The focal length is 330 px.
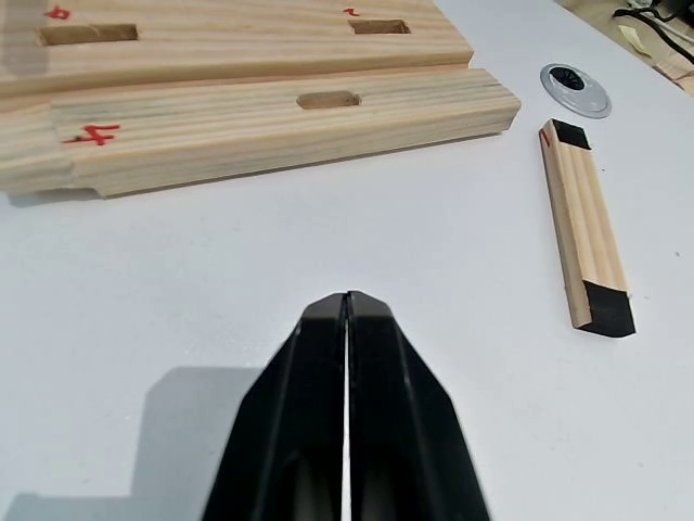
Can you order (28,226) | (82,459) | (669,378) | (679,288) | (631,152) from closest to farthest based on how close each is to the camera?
(82,459)
(28,226)
(669,378)
(679,288)
(631,152)

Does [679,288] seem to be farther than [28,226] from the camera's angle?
Yes

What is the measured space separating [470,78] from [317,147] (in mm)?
102

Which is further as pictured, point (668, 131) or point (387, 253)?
point (668, 131)

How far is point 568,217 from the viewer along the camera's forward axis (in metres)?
0.167

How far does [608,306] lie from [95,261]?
208 mm

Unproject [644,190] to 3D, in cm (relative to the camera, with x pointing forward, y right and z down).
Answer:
(20.4, 18.6, -5.6)

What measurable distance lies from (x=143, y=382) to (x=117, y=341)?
0.017 m

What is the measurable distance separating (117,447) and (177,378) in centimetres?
2.4

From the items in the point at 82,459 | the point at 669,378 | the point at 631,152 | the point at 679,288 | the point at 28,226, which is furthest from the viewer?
the point at 631,152

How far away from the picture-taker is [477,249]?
0.517 feet

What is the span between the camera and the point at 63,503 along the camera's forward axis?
0.087 metres

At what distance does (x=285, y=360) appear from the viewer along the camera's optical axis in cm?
7.2

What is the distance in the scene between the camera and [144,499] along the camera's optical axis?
9.2cm

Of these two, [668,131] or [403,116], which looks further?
[668,131]

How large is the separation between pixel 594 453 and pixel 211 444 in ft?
0.455

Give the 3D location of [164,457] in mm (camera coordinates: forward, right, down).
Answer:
(97, -54, 52)

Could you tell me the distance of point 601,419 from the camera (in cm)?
13.1

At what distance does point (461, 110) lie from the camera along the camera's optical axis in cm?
17.1

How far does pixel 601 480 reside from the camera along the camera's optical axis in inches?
4.75

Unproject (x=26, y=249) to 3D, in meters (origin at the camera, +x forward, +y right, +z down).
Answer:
(0.115, -0.112, -0.011)

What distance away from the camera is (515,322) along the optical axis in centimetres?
14.3

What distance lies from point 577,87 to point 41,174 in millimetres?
319
